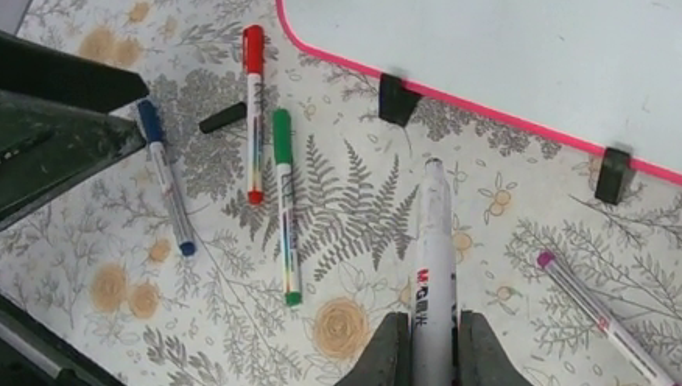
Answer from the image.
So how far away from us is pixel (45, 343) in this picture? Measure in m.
0.575 metres
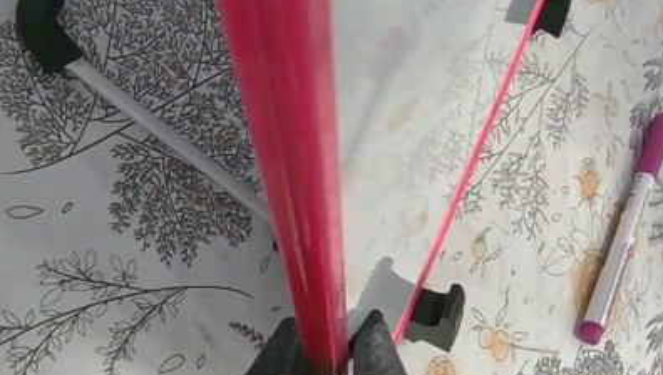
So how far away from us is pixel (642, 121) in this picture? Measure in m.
0.392 metres
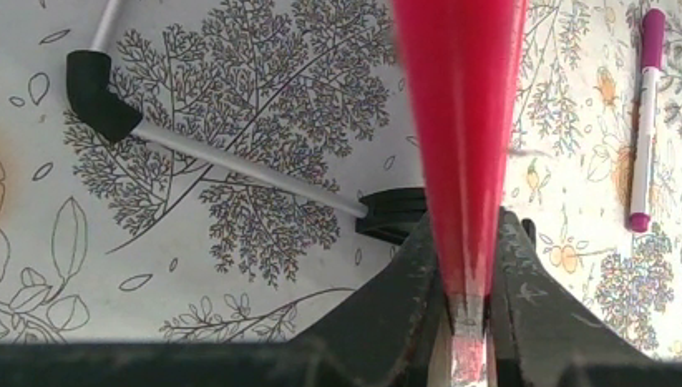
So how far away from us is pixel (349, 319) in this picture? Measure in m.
0.092 metres
